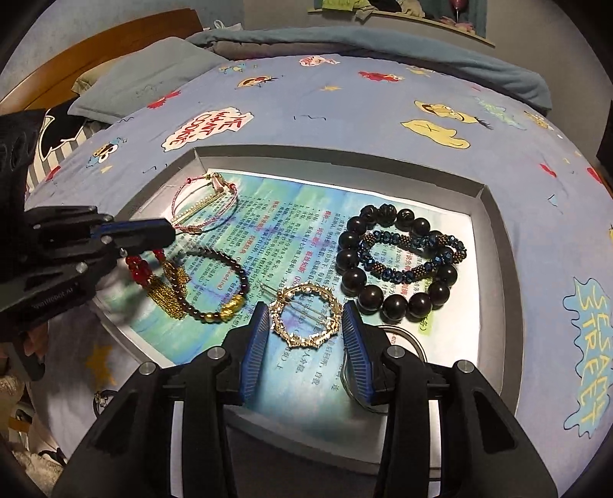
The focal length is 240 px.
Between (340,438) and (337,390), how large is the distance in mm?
26

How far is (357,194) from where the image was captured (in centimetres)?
19.1

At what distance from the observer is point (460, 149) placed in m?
0.232

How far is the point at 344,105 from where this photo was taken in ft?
1.102

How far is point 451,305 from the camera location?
12.1 centimetres

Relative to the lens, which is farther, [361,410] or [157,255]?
[157,255]

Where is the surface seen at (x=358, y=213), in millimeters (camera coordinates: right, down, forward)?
(43, -29, 178)

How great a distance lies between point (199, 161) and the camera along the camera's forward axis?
0.238 meters

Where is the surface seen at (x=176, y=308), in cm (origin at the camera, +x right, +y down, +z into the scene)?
(-8.5, 3.9, 13.9)

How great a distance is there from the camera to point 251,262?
0.160 meters

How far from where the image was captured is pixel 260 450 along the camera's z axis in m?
0.085

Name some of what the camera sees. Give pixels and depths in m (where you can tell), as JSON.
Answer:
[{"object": "grey tray", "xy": [494, 229], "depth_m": 0.123}, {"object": "gold chain tassel", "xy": [168, 299]}, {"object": "large black bead bracelet", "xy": [394, 306]}, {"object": "garnet bracelet", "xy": [238, 268]}, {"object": "gold ring-shaped clip", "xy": [306, 340]}, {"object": "thin silver hoop", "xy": [412, 337]}]

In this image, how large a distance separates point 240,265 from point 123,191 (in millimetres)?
256

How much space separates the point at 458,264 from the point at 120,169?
1.601 feet

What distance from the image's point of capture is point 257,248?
16.8cm

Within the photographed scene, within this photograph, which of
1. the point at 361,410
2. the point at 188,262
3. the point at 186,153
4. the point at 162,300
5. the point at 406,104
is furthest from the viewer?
the point at 406,104

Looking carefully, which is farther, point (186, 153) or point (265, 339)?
point (186, 153)

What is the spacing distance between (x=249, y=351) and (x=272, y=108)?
39.8 cm
